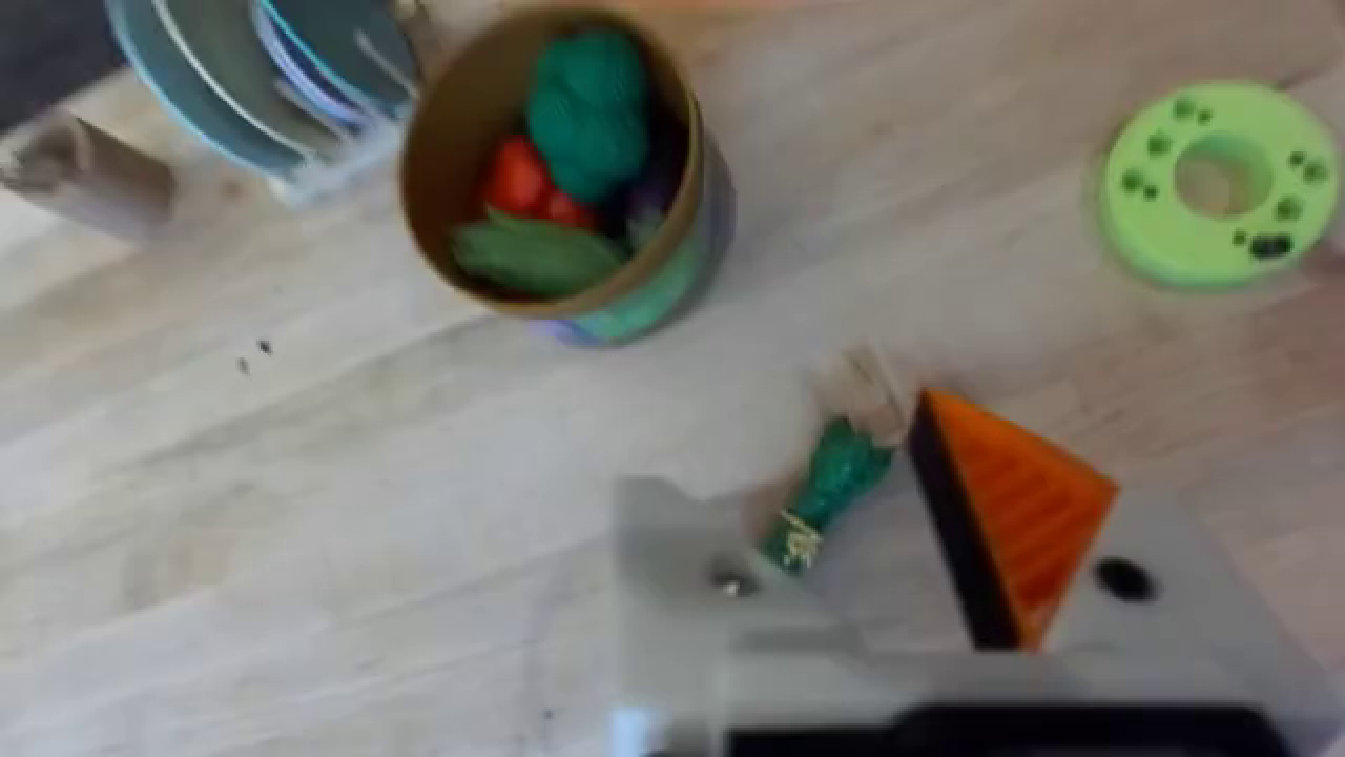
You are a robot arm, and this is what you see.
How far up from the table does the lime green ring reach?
0.022 m.
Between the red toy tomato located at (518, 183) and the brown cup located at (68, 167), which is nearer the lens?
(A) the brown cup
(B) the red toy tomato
B
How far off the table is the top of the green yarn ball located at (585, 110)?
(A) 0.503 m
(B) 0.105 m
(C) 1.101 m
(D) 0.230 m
B
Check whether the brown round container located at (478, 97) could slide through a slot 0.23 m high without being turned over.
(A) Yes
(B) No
A
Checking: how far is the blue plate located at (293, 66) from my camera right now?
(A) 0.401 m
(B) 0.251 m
A
